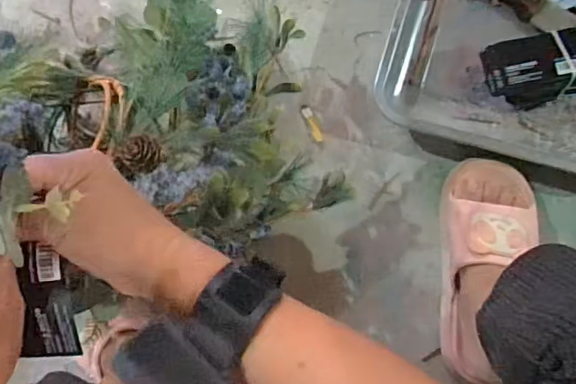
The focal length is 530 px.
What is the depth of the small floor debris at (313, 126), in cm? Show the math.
Endpoints: (303, 105), (320, 143)
Physical size ≈ 5.1 cm
Apparent size = √((320 − 303)² + (143 − 105)²) = 42 px
Depth = focal length × physical size ÷ apparent size = 530 × 5.1 ÷ 42 = 64.4 cm
